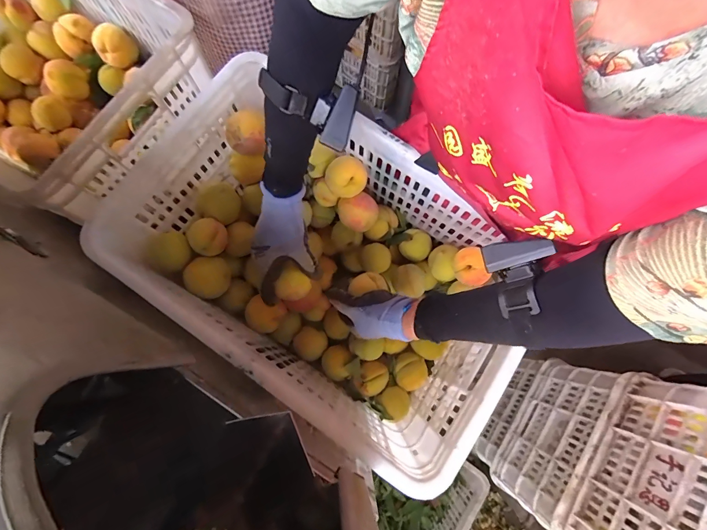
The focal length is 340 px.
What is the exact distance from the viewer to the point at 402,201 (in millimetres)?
567

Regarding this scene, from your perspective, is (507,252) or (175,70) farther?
(175,70)

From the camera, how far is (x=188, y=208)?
0.554 meters

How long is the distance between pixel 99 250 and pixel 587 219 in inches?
19.54

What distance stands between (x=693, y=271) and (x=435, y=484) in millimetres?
302

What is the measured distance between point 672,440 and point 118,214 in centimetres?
86.4

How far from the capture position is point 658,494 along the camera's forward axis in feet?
1.611

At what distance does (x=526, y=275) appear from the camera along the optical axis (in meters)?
0.343

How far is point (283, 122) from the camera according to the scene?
40.2cm

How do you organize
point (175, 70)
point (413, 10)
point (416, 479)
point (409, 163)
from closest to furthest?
point (413, 10), point (416, 479), point (409, 163), point (175, 70)

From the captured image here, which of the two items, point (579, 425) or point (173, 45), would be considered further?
point (579, 425)

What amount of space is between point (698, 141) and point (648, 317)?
14.2 centimetres

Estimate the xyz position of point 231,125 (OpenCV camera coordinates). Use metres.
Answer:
(-0.176, -0.202, 0.488)

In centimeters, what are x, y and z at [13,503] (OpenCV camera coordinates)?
(-11.4, 8.0, 11.3)

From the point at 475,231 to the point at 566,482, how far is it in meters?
0.526

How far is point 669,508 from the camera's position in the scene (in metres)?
0.465

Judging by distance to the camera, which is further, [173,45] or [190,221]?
[190,221]

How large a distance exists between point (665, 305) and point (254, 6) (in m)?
0.605

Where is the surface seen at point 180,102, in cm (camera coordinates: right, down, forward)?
(-28.2, -26.5, 55.2)

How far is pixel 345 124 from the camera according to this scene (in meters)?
0.384

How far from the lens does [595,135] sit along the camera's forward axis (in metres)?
0.151

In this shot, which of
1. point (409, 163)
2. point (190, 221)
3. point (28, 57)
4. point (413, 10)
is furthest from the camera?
point (28, 57)

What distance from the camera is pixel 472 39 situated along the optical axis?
0.689ft
